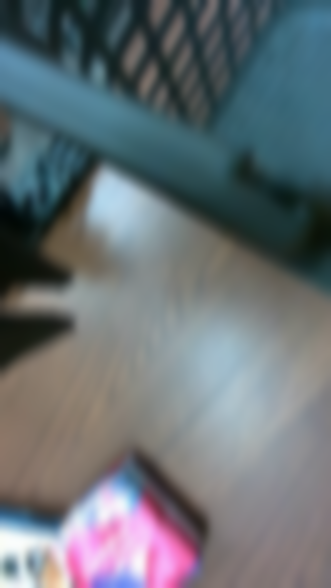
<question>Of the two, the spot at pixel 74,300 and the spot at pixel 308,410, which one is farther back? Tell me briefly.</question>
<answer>The spot at pixel 74,300, it's more distant.</answer>
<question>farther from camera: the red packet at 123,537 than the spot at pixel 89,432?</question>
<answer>no</answer>
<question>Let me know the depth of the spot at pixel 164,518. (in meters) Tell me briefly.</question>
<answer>Around 0.303 m.</answer>
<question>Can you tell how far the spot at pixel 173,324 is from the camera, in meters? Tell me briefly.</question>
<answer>The depth is 0.350 m.</answer>
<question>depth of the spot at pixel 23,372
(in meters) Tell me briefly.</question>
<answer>The depth is 0.403 m.</answer>
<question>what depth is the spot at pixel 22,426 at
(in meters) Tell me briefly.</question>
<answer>0.402 m, roughly.</answer>
